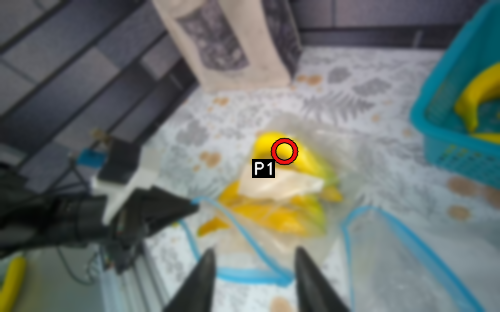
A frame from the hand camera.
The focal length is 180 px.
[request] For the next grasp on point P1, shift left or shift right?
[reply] Right
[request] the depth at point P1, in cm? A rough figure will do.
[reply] Approximately 30cm
